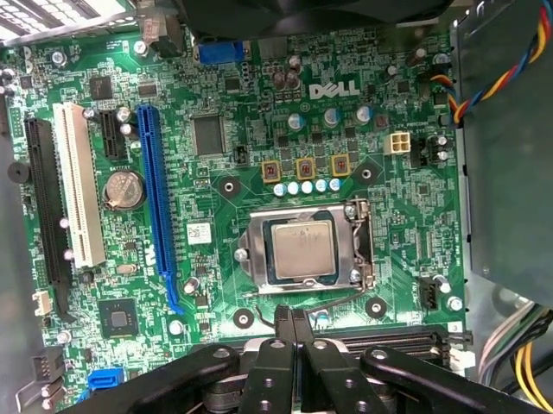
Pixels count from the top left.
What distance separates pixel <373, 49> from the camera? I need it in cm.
18.1
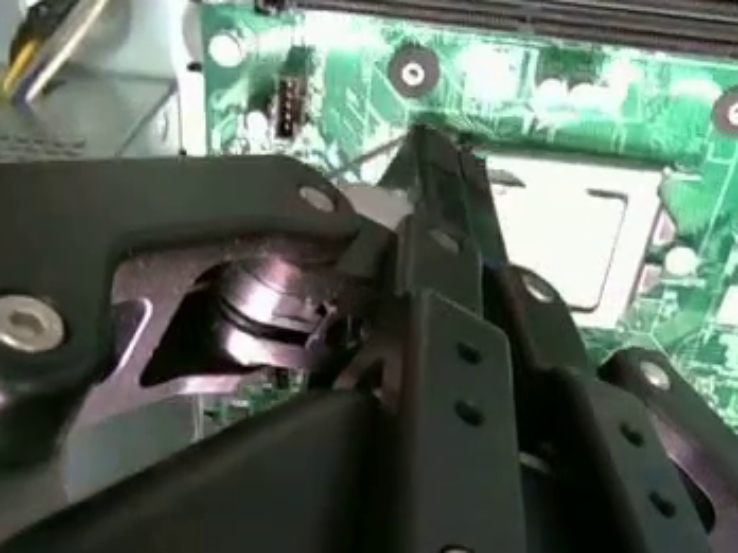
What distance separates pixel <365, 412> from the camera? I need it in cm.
9.2
